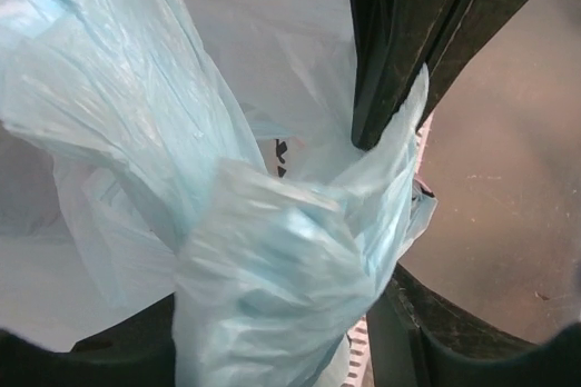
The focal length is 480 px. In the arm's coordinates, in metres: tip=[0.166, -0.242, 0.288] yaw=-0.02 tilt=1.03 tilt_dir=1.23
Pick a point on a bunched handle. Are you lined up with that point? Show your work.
Bunched handle: pixel (273, 293)
Going straight down, the gripper lands at: (154, 240)
Error right in the picture ≈ -0.037 m (measured in the arm's xy plane; from this camera angle, the point appears right of the landing spot)
Error up in the picture ≈ -0.003 m
Picture right, in the arm's axes = (cos(yaw), sin(yaw)) = (cos(-0.02), sin(-0.02)) = (1.000, -0.020)
Picture up, in the arm's axes = (-sin(yaw), cos(yaw)) = (0.020, 1.000)
Move = error right × picture right + error up × picture up = -0.037 × (1.000, -0.020) + (-0.003) × (0.020, 1.000) = (-0.037, -0.002) m
Goal = tip + move = (0.166, -0.242) + (-0.037, -0.002) = (0.129, -0.244) m
Length of the move = √((-0.037)² + (-0.002)²) = 0.037 m
Lined up (within 0.02 m)? 0.037 ≥ 0.02, so no
